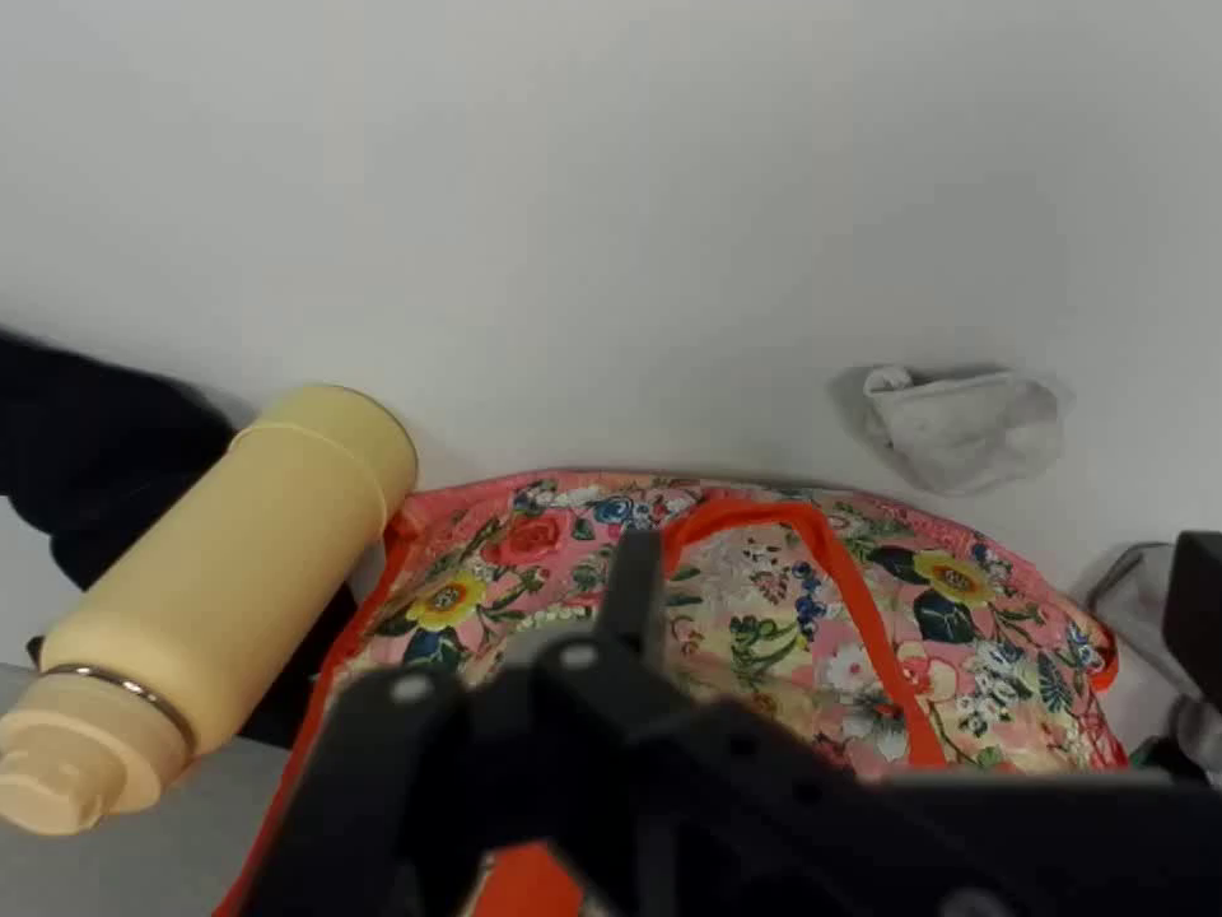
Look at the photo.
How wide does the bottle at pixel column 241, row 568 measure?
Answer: 90 millimetres.
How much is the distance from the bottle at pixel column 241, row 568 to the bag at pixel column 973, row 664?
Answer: 346 millimetres.
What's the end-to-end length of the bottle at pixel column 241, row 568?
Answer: 261 millimetres.
